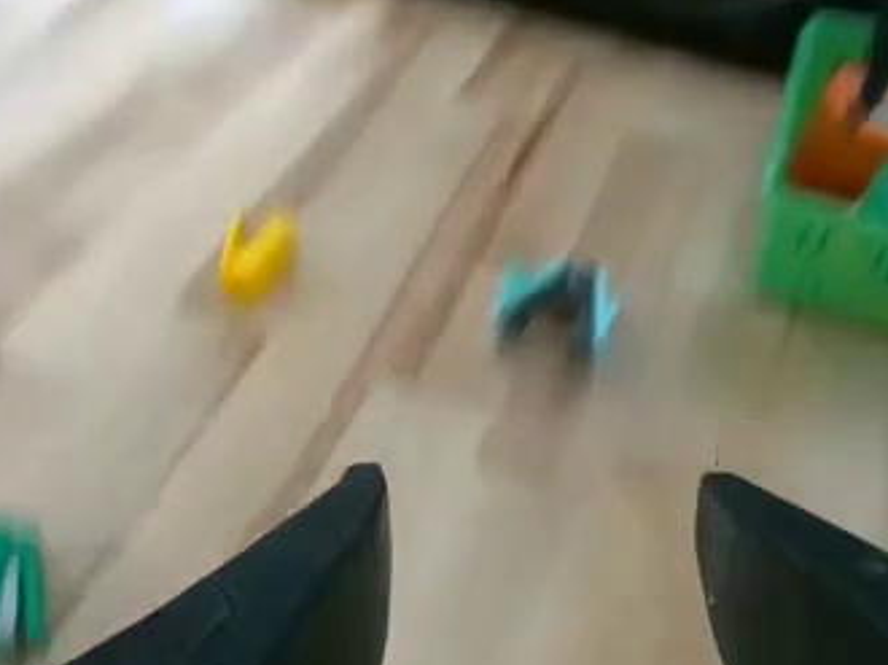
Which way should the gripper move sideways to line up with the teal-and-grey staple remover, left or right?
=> right
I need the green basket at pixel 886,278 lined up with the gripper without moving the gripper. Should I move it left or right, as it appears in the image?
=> left
